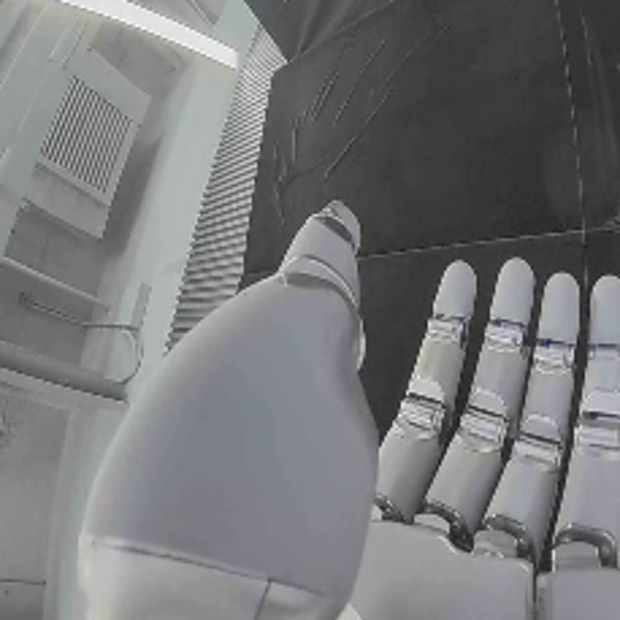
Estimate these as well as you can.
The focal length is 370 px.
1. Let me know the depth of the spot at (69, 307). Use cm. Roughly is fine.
I'd estimate 191 cm.
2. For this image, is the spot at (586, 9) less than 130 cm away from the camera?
Yes.
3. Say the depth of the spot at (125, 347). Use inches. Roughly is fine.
The spot at (125, 347) sits about 64 in away.
